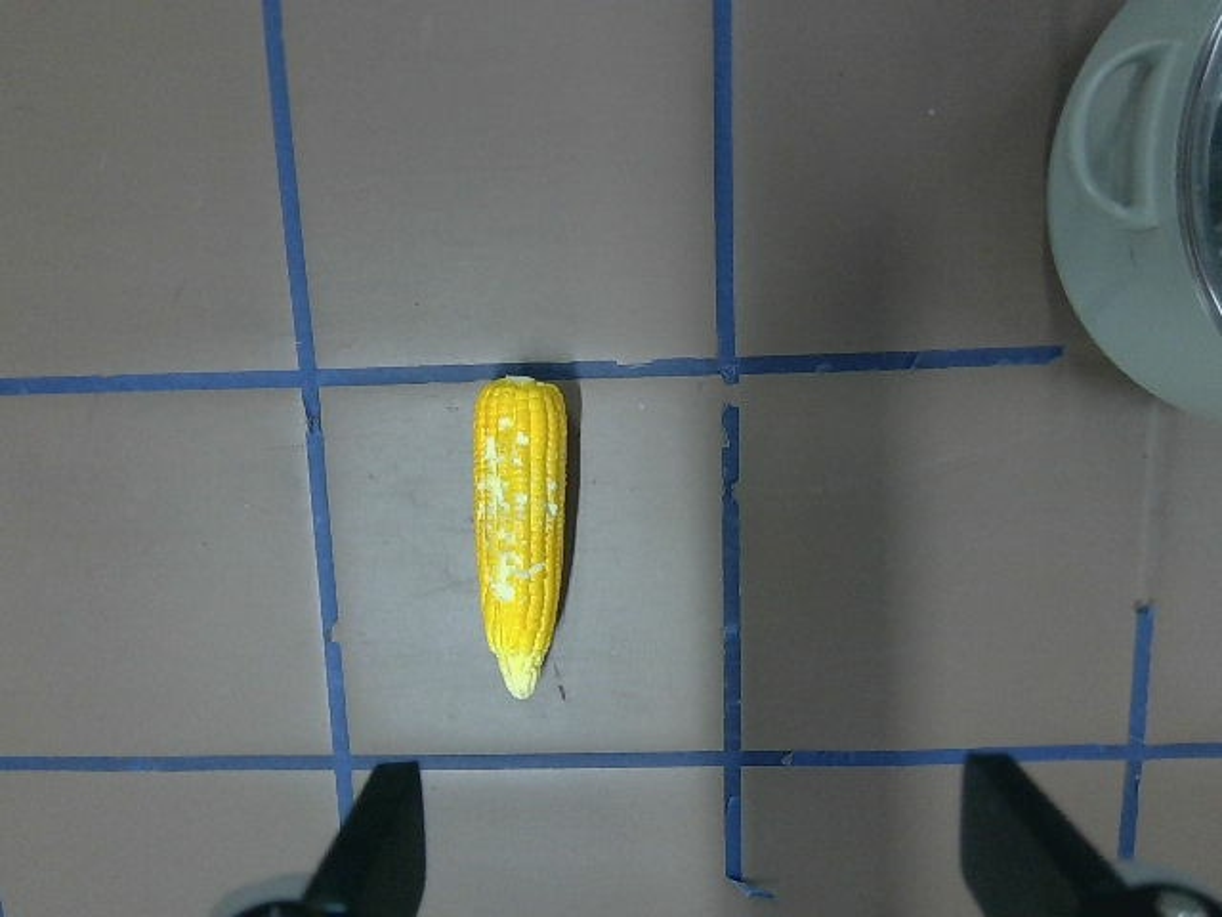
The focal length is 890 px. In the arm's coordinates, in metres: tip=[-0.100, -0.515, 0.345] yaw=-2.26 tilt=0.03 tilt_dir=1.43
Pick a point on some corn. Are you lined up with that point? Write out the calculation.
Corn: pixel (520, 411)
Where the gripper would land: (660, 481)
Error right in the picture ≈ -0.072 m
Error up in the picture ≈ 0.045 m
Picture right, in the arm's axes = (cos(yaw), sin(yaw)) = (cos(-2.26), sin(-2.26)) = (-0.636, -0.772)
Picture up, in the arm's axes = (-sin(yaw), cos(yaw)) = (0.772, -0.636)
Move = error right × picture right + error up × picture up = -0.072 × (-0.636, -0.772) + 0.045 × (0.772, -0.636) = (0.081, 0.027) m
New position = tip + move = (-0.100, -0.515) + (0.081, 0.027) = (-0.019, -0.488) m
Length of the move = √(0.081² + 0.027²) = 0.085 m
Lined up (within 0.02 m)? 0.085 ≥ 0.02, so no
